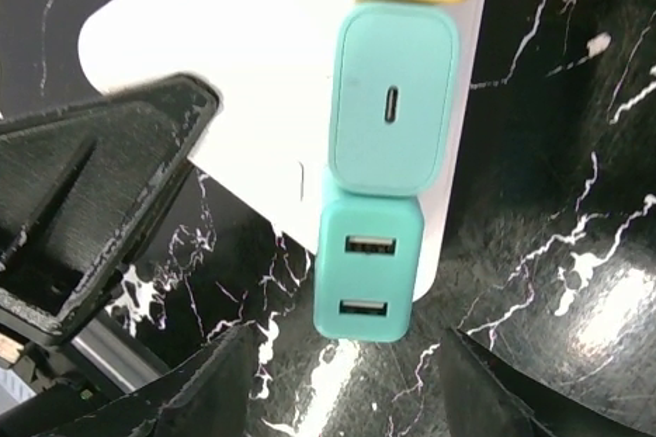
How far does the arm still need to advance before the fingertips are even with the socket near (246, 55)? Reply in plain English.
In the pointing direction, the distance still to close between the jaws and the socket near (246, 55) is 6.6 cm.
